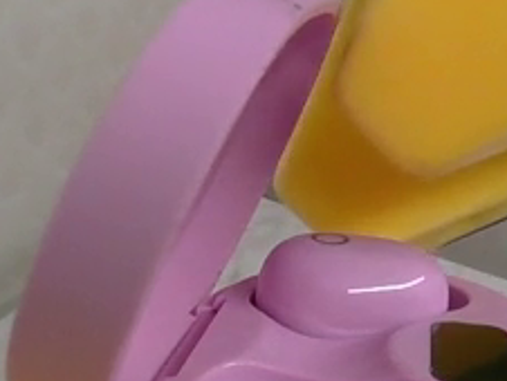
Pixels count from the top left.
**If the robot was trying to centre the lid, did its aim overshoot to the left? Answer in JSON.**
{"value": "no"}

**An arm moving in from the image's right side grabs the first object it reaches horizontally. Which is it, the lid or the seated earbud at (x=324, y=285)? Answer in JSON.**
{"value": "the seated earbud"}

